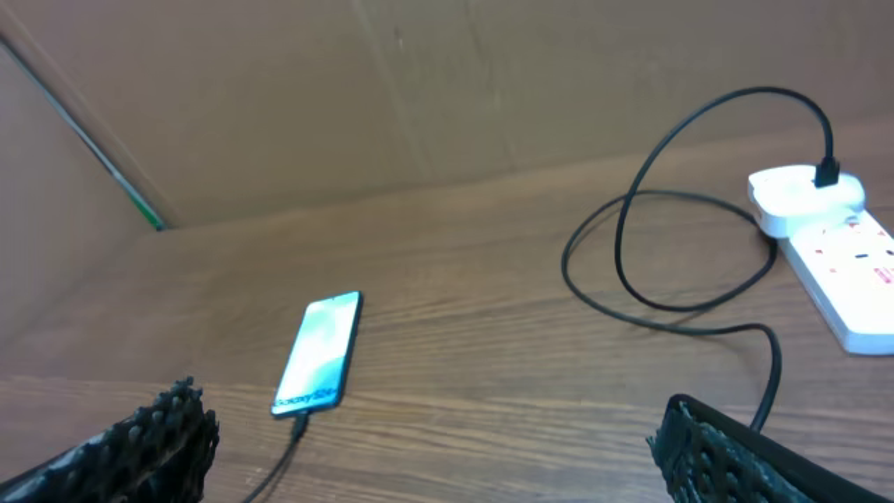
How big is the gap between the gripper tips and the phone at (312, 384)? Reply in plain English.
The separation between the fingertips and the phone at (312, 384) measures 39.5cm.
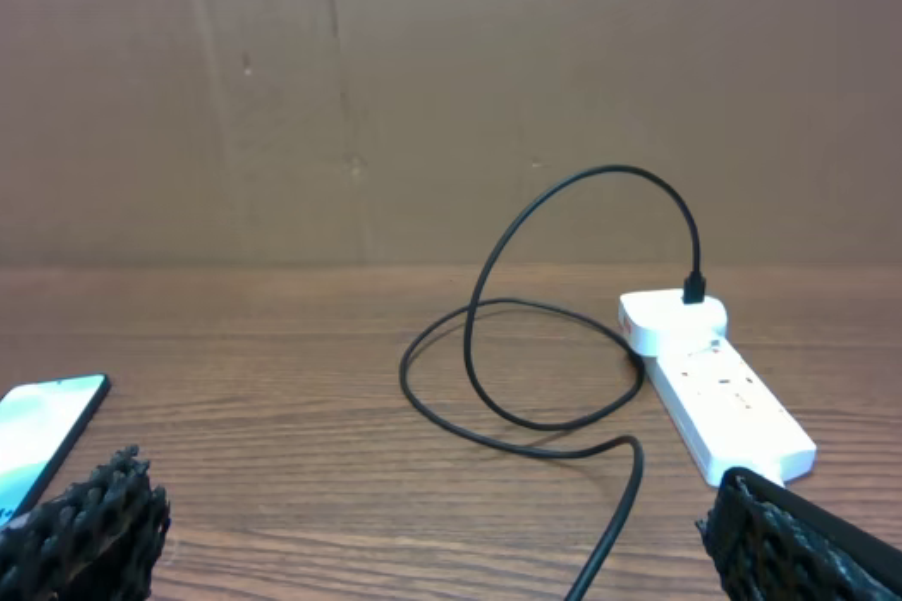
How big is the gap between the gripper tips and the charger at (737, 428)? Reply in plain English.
The separation between the fingertips and the charger at (737, 428) measures 29.4cm.
